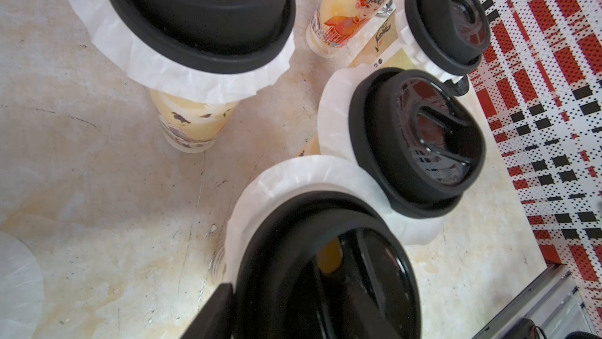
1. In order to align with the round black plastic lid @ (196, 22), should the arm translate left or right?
Left
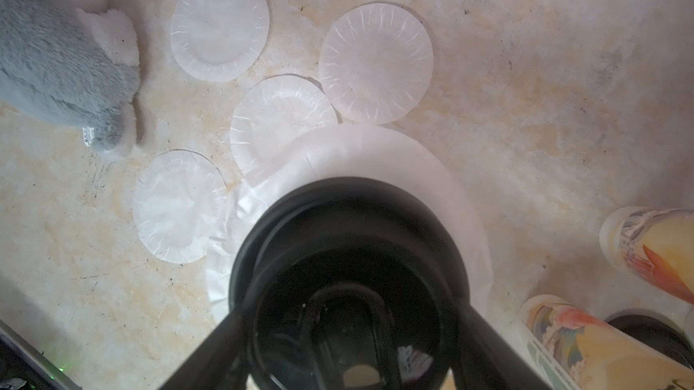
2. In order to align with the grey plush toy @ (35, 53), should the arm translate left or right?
Left
